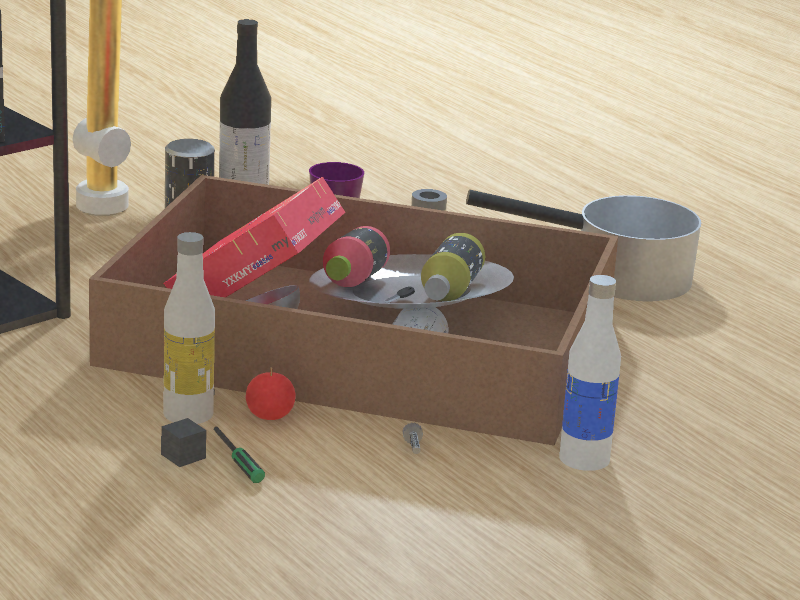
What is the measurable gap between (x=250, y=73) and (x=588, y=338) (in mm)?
854

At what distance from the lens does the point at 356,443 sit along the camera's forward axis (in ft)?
7.725

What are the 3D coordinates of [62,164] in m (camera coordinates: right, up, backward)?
(-0.434, 0.174, -2.543)

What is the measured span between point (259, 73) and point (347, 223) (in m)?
0.298

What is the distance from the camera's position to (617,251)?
2.764 metres

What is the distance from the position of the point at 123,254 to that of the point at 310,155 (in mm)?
778

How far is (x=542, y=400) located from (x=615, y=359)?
12.4cm

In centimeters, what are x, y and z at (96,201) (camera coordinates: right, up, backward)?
(-45.3, 14.7, -295.7)

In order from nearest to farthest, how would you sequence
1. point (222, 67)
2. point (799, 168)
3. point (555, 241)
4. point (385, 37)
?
point (555, 241), point (799, 168), point (222, 67), point (385, 37)

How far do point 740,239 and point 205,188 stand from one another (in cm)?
82.7

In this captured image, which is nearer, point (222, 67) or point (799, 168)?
point (799, 168)

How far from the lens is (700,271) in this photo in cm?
289.7

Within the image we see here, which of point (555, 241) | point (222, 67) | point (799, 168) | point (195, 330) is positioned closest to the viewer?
point (195, 330)

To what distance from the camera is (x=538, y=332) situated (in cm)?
266.4

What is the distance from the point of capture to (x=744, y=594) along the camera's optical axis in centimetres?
209.2

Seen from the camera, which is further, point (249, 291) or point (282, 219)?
point (249, 291)

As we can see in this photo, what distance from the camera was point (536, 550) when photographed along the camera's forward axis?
2.152 meters

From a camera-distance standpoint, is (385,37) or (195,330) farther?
(385,37)

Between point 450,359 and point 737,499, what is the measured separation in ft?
1.231

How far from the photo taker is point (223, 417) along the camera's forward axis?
2397mm

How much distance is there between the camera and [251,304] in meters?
2.414

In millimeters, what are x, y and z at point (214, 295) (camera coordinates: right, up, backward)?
(-232, 6, -2470)

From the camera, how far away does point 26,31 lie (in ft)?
12.527
